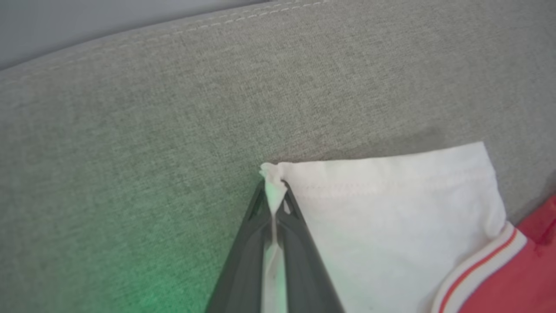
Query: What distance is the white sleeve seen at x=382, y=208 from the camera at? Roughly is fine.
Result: 0.11 m.
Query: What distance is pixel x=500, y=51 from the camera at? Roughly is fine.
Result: 0.14 m.
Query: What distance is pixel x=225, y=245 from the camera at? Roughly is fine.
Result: 0.10 m.
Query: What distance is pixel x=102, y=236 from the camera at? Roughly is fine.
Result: 0.09 m.
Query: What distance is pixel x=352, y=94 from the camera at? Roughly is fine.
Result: 0.12 m.
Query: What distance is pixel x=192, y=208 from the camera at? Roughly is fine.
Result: 0.10 m.
